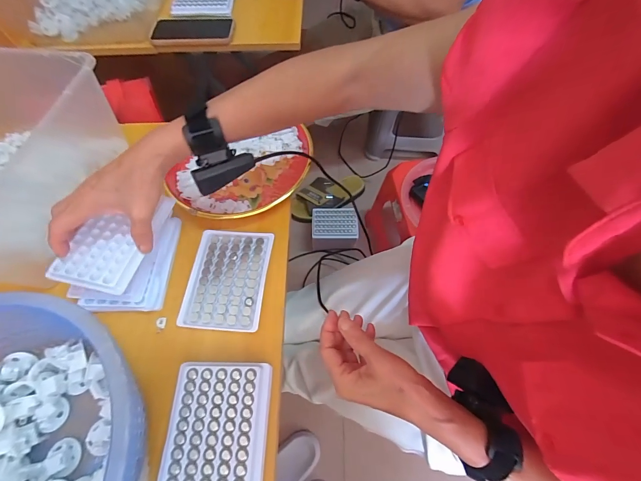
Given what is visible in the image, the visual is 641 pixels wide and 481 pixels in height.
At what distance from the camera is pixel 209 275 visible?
0.40 meters

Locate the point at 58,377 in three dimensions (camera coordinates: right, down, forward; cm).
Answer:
(-27.6, 14.4, 32.9)

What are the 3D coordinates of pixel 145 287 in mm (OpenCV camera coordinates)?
(-212, 57, 377)

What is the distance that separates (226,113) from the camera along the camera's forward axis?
0.30 metres

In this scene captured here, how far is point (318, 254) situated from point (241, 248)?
55.8 cm

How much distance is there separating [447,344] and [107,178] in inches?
15.83

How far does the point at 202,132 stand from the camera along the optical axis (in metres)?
0.30

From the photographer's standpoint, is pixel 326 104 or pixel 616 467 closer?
pixel 616 467

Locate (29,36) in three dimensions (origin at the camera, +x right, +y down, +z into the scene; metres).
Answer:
(-0.590, -0.414, 0.634)

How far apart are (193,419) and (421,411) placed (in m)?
0.22

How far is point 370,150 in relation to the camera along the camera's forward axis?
43.46 inches

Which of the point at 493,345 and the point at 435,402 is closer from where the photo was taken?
the point at 435,402

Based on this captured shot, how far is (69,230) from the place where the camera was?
314 millimetres

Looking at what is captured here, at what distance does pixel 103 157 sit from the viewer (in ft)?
1.58

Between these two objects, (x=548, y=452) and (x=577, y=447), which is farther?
(x=548, y=452)

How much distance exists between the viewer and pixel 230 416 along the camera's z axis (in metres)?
0.31

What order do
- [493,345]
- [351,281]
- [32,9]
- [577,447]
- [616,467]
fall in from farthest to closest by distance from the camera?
[32,9] → [351,281] → [493,345] → [577,447] → [616,467]

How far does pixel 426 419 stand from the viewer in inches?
10.40

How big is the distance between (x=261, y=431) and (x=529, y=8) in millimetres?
385

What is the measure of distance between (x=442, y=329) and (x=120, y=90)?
0.79 m

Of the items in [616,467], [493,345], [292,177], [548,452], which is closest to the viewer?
[616,467]

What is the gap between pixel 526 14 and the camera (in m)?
0.18

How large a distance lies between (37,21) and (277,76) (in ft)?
2.30
